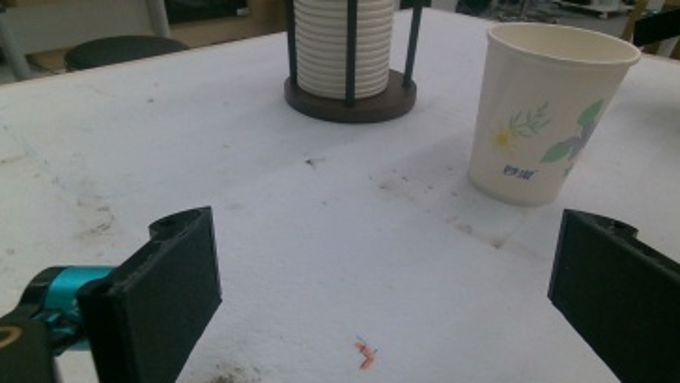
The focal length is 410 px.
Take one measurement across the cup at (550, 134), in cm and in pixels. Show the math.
Real size ≈ 10.0 cm
Edge pixels: (541, 204), (566, 26)
Size in the image = √((566 - 541)² + (204 - 26)²) = 180 px
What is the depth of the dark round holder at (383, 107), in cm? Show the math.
Real size ≈ 10.0 cm
Edge pixels: (289, 104), (416, 93)
Size in the image = √((416 - 289)² + (104 - 93)²) = 127 px
Depth = focal length × real size / size in the image = 410 × 10.0 / 127 = 32.3 cm
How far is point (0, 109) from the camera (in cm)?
28.7
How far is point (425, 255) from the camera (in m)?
0.190
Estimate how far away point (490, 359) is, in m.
0.147
